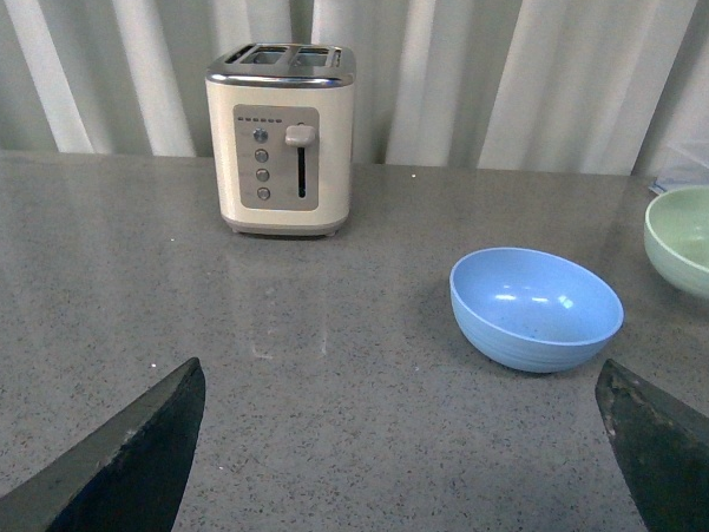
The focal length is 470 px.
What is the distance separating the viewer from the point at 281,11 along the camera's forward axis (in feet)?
2.191

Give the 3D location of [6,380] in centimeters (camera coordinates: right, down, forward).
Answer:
(-25.8, 8.5, 34.2)

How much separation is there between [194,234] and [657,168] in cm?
75.3

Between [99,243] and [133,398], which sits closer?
[133,398]

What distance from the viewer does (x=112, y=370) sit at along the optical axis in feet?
1.163

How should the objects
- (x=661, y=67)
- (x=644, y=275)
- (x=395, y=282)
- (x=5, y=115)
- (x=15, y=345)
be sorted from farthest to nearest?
(x=5, y=115) → (x=661, y=67) → (x=644, y=275) → (x=395, y=282) → (x=15, y=345)

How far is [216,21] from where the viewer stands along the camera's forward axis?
26.65 inches

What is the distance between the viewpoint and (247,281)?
0.470 m

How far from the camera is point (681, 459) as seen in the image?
0.077 metres

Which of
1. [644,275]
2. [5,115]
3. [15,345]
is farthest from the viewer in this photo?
[5,115]

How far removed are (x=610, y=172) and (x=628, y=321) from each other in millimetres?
447

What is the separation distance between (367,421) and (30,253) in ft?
1.377

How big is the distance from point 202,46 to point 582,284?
623 mm

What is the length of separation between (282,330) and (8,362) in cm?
21.2

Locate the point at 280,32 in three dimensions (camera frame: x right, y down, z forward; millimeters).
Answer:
(-107, -335, 680)

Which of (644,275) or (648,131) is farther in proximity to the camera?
(648,131)

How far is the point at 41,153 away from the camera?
77.8cm

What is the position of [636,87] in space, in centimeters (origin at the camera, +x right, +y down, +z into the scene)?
(42.3, -26.7, 70.8)

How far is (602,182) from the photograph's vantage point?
2.526 feet

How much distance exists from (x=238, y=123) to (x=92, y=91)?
0.421 m

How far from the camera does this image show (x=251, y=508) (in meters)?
0.264

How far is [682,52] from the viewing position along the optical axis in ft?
2.323

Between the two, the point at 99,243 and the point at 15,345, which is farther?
the point at 99,243
